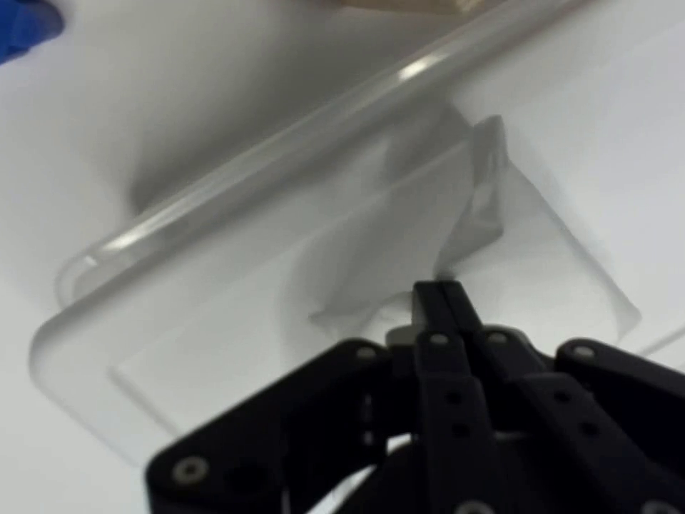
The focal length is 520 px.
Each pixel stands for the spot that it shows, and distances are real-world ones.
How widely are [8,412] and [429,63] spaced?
0.334 m

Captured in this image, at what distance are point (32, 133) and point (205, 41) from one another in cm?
10.1

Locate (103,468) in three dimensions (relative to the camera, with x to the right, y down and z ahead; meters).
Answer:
(-0.173, 0.154, 0.379)

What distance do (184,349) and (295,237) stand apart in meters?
0.062

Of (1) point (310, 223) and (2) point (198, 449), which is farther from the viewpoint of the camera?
(1) point (310, 223)

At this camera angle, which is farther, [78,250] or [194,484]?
[78,250]

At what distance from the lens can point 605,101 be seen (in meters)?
0.213

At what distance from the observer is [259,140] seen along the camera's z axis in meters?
0.299

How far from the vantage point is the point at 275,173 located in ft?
0.640

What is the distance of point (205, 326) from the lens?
8.03 inches

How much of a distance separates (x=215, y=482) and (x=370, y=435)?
4.9 cm

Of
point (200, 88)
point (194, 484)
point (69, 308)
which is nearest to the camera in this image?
point (194, 484)

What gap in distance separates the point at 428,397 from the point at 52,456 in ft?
1.185

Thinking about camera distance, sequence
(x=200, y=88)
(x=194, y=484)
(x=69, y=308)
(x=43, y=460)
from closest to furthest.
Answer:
(x=194, y=484)
(x=69, y=308)
(x=200, y=88)
(x=43, y=460)

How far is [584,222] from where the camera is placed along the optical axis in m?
0.238

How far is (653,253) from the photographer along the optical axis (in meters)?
0.256

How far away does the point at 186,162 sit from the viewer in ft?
0.968

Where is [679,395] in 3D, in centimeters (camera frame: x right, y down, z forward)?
(6.7, 2.8, 10.4)

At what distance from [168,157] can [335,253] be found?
138 mm

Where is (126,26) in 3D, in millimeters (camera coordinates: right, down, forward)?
(-107, -114, 259)

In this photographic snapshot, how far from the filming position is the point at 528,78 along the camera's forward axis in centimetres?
19.9

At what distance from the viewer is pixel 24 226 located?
0.289m

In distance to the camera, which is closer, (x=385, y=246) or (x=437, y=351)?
(x=437, y=351)
